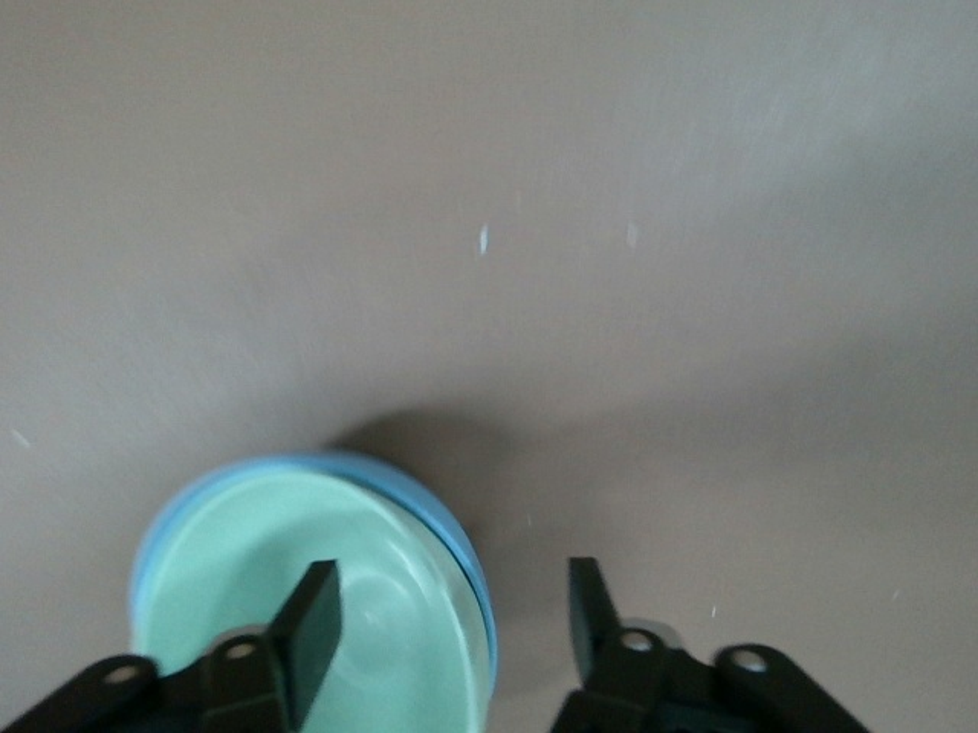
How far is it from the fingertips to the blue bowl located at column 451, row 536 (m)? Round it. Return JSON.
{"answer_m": 0.03}

